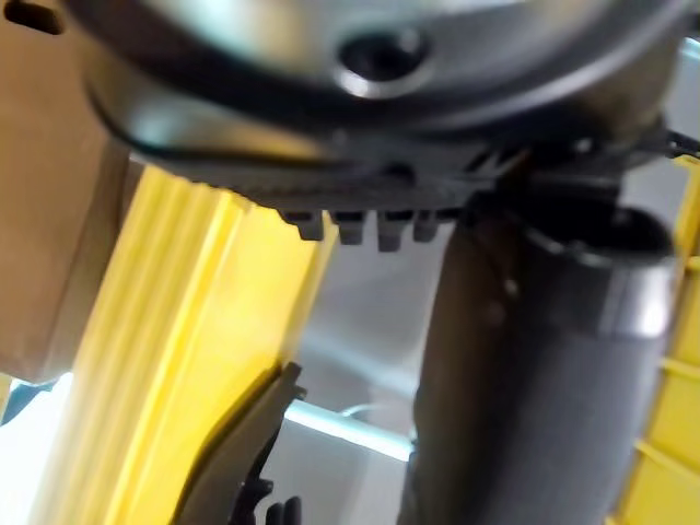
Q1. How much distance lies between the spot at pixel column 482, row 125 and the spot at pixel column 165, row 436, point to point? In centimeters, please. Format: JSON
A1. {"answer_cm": 21}

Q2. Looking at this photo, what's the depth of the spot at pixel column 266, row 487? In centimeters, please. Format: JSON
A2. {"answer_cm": 30}

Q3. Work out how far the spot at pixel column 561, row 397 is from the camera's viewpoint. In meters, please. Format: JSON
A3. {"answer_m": 0.05}

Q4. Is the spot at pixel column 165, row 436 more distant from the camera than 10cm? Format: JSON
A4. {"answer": true}

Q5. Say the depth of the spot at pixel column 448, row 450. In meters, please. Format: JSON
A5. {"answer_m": 0.07}

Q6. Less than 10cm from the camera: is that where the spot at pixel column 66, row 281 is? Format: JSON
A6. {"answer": false}

